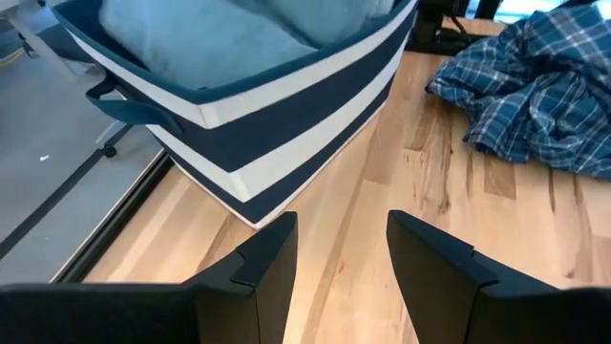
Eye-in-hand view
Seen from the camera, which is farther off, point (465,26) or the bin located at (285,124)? point (465,26)
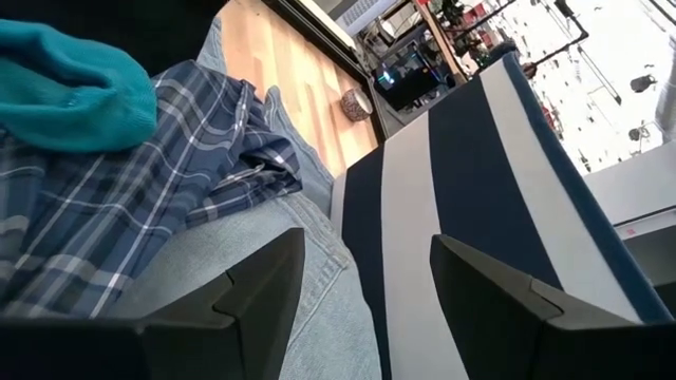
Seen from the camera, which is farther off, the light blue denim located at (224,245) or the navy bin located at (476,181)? navy bin
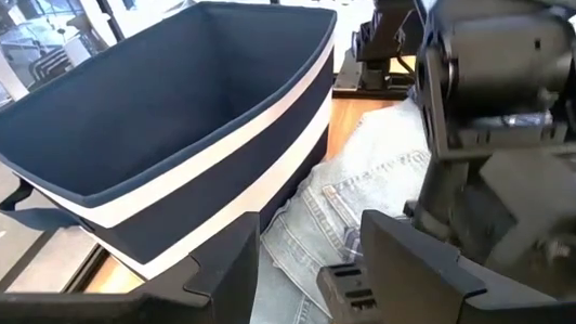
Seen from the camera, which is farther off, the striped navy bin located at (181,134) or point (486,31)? striped navy bin located at (181,134)
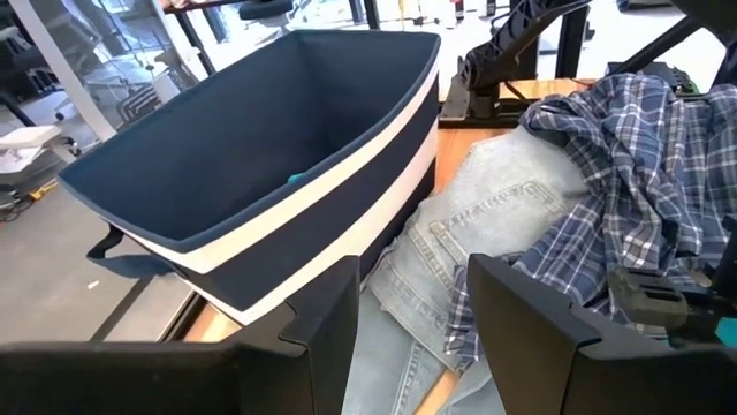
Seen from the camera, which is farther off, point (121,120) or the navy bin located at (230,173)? point (121,120)
